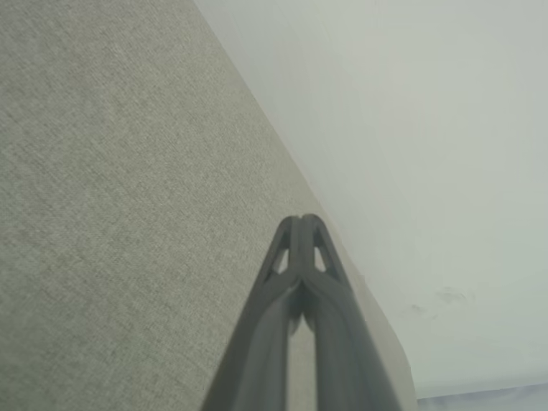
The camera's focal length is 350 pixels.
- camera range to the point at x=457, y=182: 65.6 cm
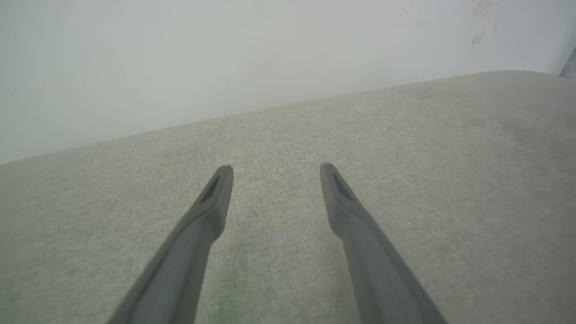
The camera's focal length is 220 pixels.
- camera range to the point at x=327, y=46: 48.1 cm
